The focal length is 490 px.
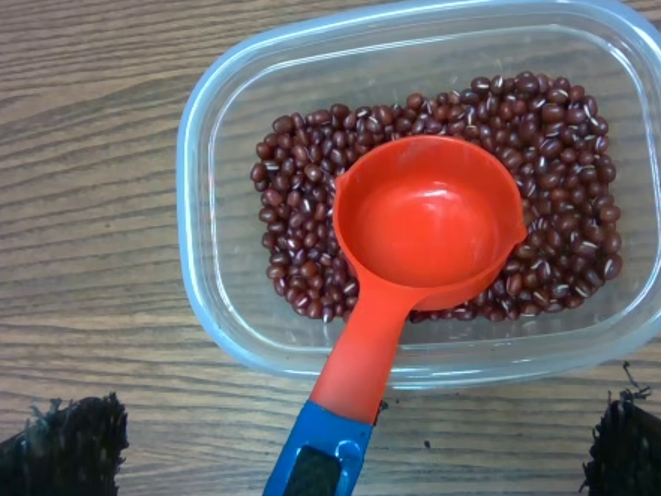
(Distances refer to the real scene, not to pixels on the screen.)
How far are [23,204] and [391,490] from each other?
0.236m

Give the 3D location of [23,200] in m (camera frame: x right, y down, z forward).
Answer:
(-0.161, -0.025, 0.267)

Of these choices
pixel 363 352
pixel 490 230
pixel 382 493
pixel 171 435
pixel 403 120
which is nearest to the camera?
pixel 363 352

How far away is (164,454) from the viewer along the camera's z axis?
0.241 meters

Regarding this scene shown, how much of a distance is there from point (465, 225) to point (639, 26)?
0.081 metres

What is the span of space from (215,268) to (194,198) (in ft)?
0.079

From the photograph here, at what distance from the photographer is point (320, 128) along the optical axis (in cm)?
19.7

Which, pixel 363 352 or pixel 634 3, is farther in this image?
pixel 634 3

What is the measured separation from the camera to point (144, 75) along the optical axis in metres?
0.255

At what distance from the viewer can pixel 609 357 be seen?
0.434 ft

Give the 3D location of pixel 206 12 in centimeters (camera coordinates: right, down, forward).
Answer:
(-6.2, -11.9, 24.9)

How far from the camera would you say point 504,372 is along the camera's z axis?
0.140m

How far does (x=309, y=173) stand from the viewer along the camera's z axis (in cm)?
19.5

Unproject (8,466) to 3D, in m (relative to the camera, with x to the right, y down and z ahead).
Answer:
(-0.043, 0.030, 0.068)

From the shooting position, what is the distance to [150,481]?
0.792ft

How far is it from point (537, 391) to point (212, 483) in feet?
0.513

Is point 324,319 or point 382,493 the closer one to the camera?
point 324,319

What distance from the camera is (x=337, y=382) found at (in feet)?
0.455

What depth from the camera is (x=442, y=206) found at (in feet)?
0.594

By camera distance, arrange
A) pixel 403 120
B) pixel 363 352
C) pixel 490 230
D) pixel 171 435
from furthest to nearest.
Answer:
1. pixel 171 435
2. pixel 403 120
3. pixel 490 230
4. pixel 363 352

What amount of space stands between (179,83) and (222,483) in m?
0.197

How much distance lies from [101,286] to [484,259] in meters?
0.190

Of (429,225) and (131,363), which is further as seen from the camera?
(131,363)
